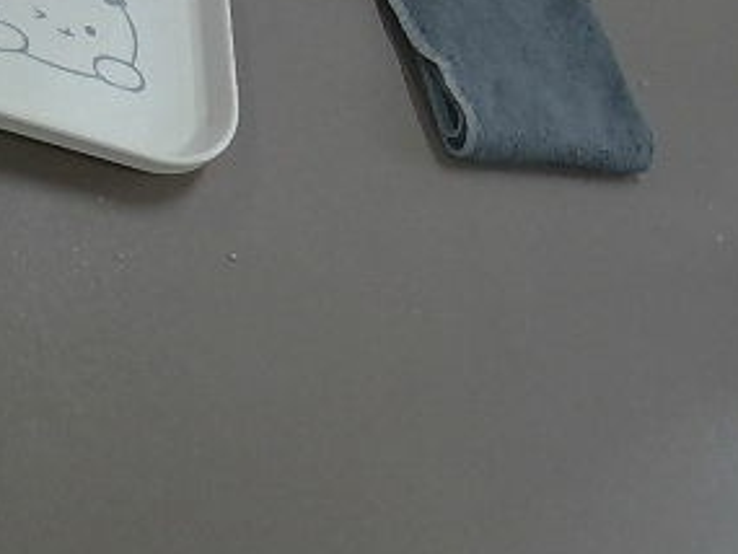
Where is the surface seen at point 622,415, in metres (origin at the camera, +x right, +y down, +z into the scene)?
(0.096, 0.053, 0.469)

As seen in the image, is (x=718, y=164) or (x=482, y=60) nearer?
(x=482, y=60)

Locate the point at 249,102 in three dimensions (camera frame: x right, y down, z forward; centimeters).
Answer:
(-4.2, -6.1, 43.0)

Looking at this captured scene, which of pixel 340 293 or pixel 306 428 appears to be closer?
pixel 306 428

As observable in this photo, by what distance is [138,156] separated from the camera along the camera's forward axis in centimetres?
37.0

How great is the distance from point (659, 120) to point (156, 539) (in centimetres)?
36.6

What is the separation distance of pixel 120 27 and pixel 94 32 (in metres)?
0.011

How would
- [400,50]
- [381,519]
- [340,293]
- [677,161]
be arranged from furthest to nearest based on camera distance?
[677,161] → [400,50] → [340,293] → [381,519]

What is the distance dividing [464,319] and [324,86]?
10.1 cm

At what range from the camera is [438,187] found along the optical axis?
1.540 ft

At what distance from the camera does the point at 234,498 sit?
0.342 metres

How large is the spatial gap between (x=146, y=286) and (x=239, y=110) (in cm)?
8.9

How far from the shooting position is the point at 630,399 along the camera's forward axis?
0.477m

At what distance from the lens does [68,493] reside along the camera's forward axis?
311mm

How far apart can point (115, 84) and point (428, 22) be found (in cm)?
15.6

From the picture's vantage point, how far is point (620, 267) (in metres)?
0.516

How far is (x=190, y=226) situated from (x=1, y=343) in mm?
84

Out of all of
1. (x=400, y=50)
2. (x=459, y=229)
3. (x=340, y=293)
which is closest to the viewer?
(x=340, y=293)

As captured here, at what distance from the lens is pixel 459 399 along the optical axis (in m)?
0.419

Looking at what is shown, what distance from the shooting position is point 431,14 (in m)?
0.504

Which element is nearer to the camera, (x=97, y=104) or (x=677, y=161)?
(x=97, y=104)

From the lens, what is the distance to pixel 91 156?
36.7cm

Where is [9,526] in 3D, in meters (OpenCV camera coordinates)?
(-0.092, 0.063, 0.296)
